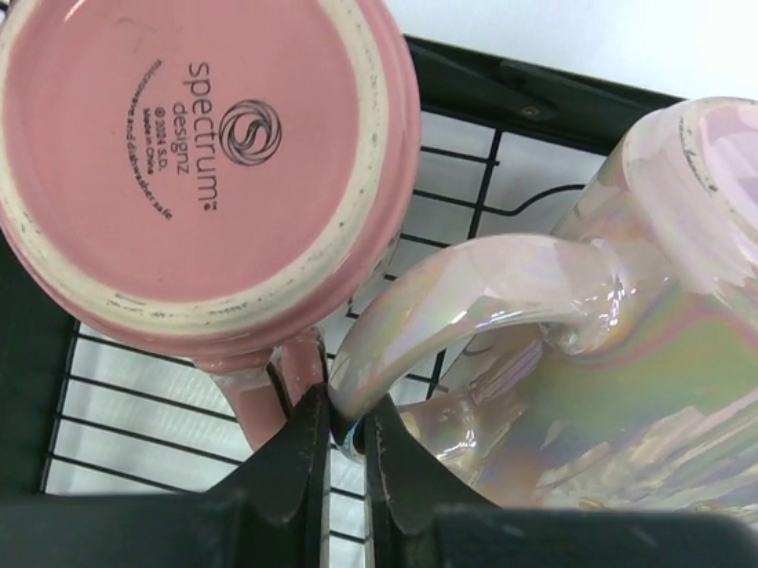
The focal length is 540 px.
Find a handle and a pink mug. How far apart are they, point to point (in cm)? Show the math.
Handle: pixel (485, 283), depth ≈ 9.8 cm
Pink mug: pixel (201, 161), depth ≈ 10.2 cm
Difference across the image ≈ 5.8 cm
Depth difference = 10.2 − 9.8 = 0.4 cm
Straight-line distance = √(difference across the image² + depth difference²) = √(5.8² + 0.4²) = 5.8 cm
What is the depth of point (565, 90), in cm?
16.6
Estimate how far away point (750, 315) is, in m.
0.091
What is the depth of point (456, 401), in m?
0.151
